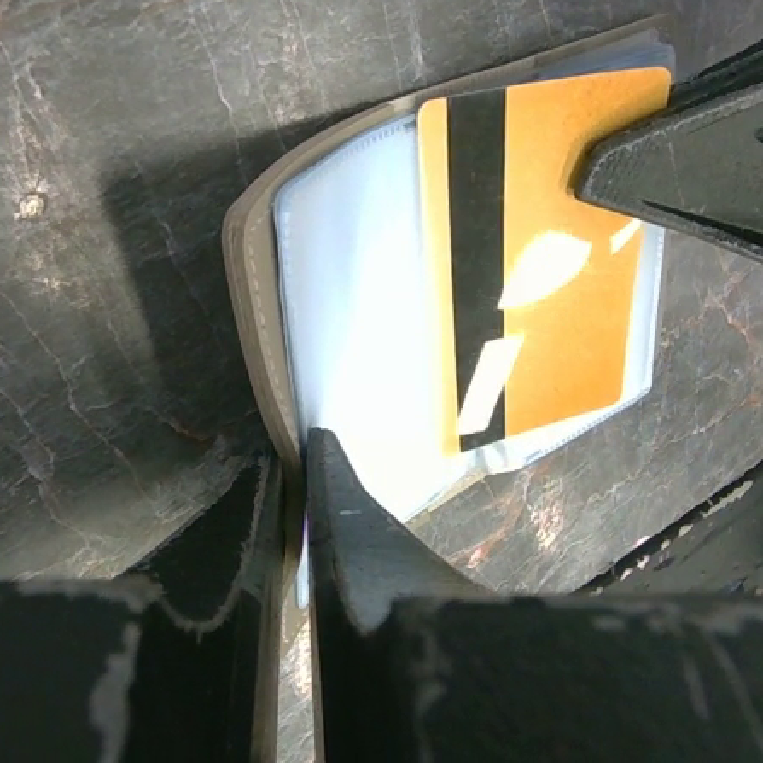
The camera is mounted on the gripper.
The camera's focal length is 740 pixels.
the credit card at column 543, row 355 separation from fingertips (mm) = 71
